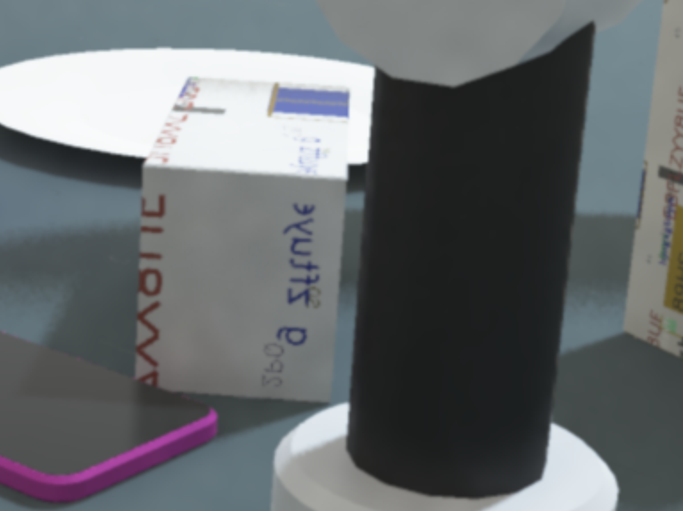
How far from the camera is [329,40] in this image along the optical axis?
1163 millimetres

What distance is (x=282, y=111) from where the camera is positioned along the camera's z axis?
60.5 centimetres

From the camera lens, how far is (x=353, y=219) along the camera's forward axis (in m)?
0.750

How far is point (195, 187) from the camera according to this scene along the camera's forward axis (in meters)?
0.526

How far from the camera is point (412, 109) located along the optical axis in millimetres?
384

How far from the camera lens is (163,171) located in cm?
52.4

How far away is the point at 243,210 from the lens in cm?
52.8

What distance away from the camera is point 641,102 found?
1.031m
